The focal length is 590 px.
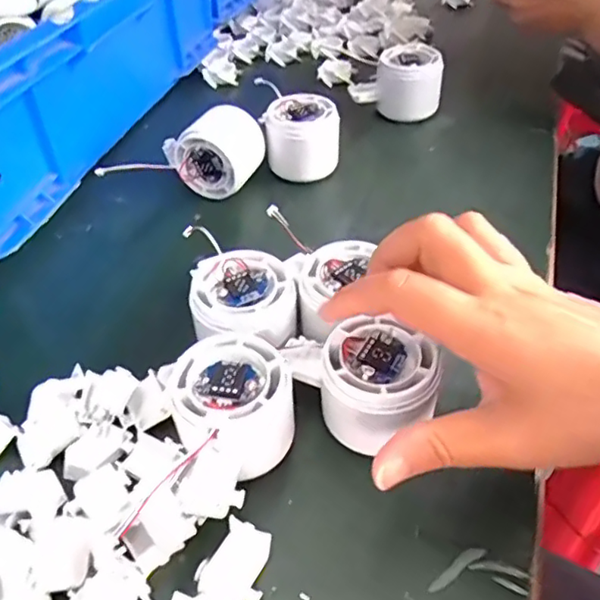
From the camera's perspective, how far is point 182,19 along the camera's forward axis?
1.928 feet

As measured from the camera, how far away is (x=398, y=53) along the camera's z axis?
53.5cm

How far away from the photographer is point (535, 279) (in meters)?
0.257

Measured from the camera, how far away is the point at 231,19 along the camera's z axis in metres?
0.707

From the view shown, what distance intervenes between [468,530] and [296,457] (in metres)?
0.090

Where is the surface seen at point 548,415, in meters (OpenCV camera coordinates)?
(0.095, 0.044, 0.224)

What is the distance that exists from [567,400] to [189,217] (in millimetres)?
318

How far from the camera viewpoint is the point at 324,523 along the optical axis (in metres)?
0.279

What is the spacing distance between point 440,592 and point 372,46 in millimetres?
568

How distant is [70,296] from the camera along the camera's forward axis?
42.0 cm

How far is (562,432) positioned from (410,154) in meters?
0.336

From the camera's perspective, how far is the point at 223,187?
17.91 inches

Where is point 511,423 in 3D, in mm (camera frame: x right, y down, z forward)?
(84, 49, 231)

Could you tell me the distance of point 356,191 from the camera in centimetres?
48.8

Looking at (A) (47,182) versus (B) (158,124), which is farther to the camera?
(B) (158,124)

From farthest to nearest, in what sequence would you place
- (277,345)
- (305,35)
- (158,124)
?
(305,35) > (158,124) > (277,345)

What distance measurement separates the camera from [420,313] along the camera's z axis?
24.0 cm

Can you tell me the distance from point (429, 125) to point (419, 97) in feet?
0.088

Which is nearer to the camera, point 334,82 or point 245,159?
point 245,159

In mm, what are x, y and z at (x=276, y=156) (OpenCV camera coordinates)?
(-19, -115, 471)

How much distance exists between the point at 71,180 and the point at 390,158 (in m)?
0.266

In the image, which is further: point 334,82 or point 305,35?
point 305,35

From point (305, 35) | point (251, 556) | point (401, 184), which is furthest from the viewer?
point (305, 35)
